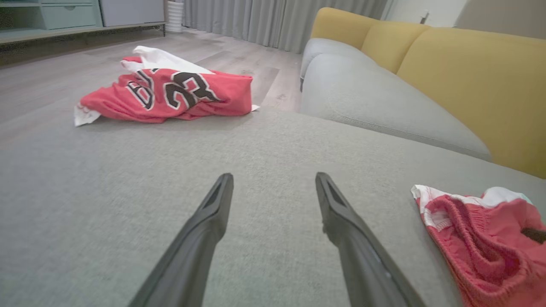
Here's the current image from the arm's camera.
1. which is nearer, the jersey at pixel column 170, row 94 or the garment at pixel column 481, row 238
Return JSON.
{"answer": "garment"}
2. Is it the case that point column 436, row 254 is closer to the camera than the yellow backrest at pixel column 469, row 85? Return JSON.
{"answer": true}
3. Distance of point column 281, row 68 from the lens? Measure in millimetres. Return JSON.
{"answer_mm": 2302}
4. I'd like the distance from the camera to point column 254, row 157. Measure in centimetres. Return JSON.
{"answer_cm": 26.4}
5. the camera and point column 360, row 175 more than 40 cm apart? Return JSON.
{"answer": false}
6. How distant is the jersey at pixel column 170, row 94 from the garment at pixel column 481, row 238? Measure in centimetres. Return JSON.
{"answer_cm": 38.4}
